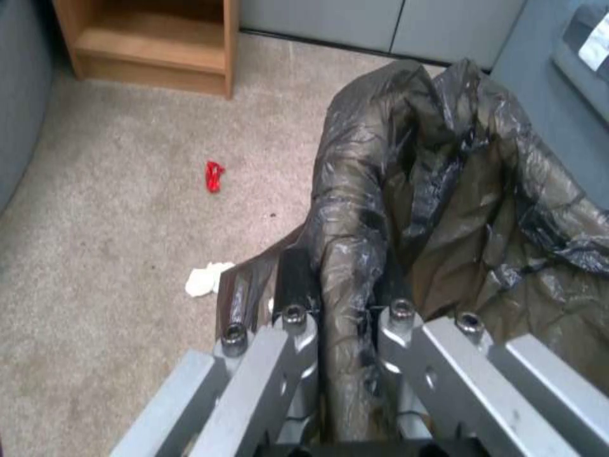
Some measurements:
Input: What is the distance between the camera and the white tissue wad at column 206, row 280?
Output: roughly 600 mm
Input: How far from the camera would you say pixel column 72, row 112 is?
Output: roughly 774 mm
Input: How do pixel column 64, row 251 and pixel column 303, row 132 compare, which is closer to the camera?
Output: pixel column 64, row 251
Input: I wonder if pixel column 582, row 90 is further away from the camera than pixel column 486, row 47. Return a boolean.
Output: false
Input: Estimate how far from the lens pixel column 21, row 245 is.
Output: roughly 578 mm
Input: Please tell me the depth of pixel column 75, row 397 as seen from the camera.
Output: roughly 479 mm
